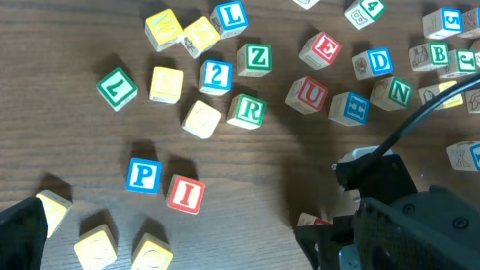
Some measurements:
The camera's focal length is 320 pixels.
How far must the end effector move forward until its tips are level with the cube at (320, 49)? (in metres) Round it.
0.29 m.
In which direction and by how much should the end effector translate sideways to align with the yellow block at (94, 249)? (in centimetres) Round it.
9 cm left.
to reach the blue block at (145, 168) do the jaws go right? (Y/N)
N.
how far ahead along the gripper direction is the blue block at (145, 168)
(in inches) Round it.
7 in.
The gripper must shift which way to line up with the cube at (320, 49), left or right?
Right.
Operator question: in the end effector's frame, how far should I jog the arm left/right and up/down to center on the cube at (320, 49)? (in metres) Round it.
0.14 m right; 0.04 m down.
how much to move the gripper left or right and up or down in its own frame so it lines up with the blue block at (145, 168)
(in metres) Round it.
0.05 m left; 0.12 m down.
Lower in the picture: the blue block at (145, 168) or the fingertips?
The fingertips.
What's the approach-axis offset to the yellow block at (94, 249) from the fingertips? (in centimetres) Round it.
13 cm.
